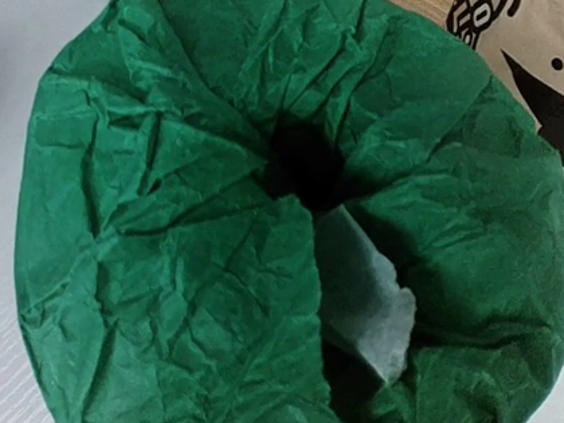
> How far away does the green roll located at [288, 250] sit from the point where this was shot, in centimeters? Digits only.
7.0
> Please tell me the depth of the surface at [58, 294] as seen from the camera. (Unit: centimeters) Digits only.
6.5
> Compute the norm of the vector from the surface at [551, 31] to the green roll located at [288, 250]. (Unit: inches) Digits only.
4.5
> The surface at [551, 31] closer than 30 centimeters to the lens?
yes
